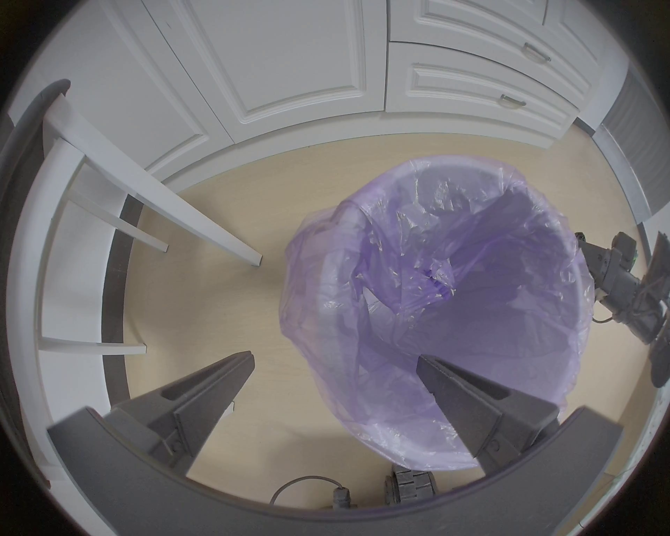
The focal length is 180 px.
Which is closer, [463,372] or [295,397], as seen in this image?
[463,372]

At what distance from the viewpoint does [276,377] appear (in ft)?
1.03

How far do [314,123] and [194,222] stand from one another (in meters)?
0.39

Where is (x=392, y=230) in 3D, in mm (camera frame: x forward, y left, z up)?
(126, -42, 28)

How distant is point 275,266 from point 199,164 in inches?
16.92

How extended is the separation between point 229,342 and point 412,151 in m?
0.66

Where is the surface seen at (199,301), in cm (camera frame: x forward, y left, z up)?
(38.0, 33.5, -8.1)

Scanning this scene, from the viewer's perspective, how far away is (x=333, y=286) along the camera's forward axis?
0.338 feet

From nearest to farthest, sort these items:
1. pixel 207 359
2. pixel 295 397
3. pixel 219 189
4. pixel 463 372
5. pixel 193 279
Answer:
1. pixel 463 372
2. pixel 295 397
3. pixel 207 359
4. pixel 193 279
5. pixel 219 189

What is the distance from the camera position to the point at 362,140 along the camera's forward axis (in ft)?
1.46

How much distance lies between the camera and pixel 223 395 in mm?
63

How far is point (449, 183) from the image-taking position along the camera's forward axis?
0.12 metres

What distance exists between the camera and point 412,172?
0.12m

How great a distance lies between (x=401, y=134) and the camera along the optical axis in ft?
1.44

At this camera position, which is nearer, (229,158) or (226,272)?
(226,272)

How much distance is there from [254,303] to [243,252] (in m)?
0.11

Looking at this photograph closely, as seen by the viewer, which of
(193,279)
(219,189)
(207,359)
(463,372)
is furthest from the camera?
(219,189)

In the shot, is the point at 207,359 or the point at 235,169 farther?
the point at 235,169

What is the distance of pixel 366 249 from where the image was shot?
116mm

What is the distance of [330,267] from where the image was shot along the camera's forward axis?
0.11 metres

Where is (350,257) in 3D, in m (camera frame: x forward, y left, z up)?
(0.110, -0.009, 0.007)

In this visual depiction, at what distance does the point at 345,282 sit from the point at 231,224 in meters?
0.44

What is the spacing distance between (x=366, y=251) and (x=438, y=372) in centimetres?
8.1
